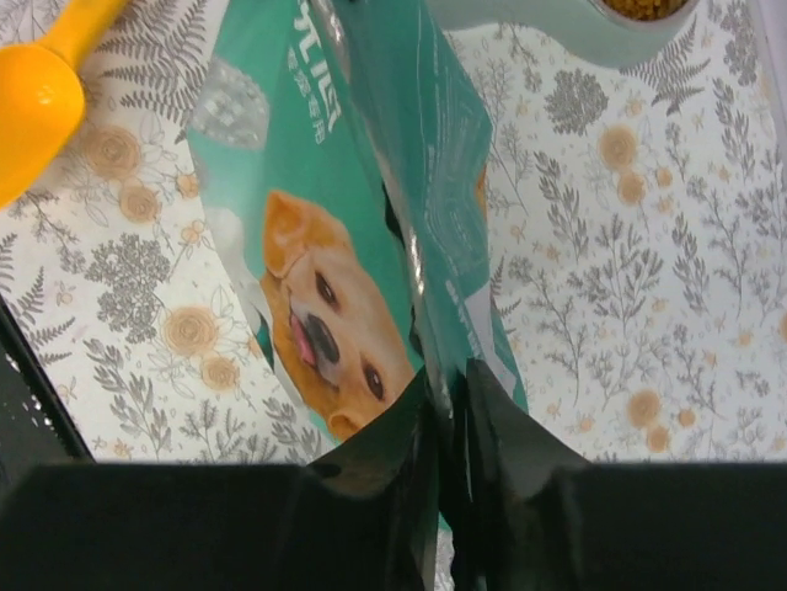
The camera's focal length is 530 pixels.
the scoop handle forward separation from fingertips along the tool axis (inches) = 11
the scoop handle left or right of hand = left
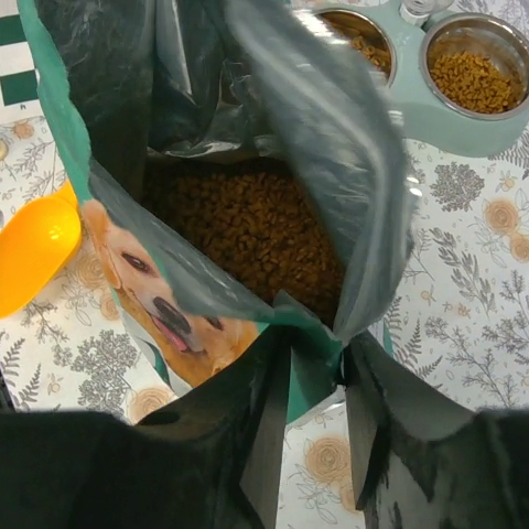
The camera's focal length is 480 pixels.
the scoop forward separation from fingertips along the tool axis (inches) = 9
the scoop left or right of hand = left
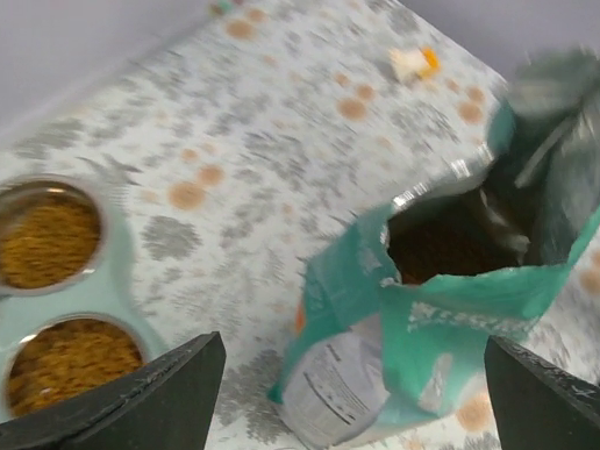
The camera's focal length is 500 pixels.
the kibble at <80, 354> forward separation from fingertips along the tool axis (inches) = 6
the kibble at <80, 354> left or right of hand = left
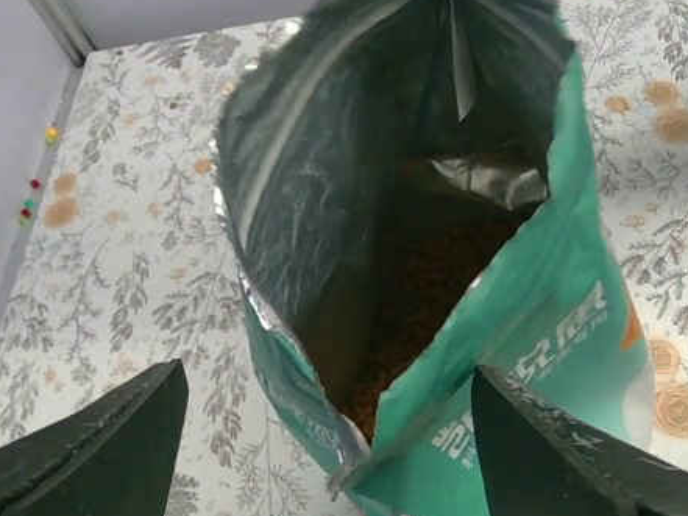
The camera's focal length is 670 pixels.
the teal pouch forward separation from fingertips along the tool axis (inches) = 5
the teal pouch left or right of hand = right
